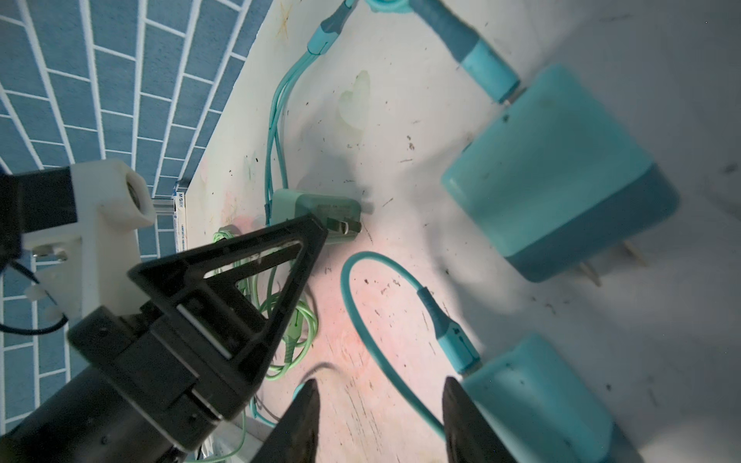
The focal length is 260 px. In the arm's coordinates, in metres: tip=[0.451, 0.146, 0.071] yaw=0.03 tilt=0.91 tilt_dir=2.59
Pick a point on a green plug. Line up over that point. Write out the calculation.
Green plug: pixel (321, 213)
Going straight down, the gripper lands at: (453, 348)
Gap right in the picture ~ -0.062 m
Gap up in the picture ~ 0.065 m
Picture right, in the arm's axes = (cos(yaw), sin(yaw)) = (cos(0.03), sin(0.03)) = (1.000, 0.030)
Picture up, in the arm's axes = (-sin(yaw), cos(yaw)) = (-0.030, 1.000)
Move = gap right * picture right + gap up * picture up = -0.062 * (1.000, 0.030) + 0.065 * (-0.030, 1.000) = (-0.064, 0.063) m
Goal = tip + move = (0.451, 0.146) + (-0.064, 0.063) = (0.387, 0.209) m
Distance to move = sqrt((-0.064)**2 + 0.063**2) = 0.090 m
Lined up already (within 0.02 m)? 0.090 >= 0.02, so no
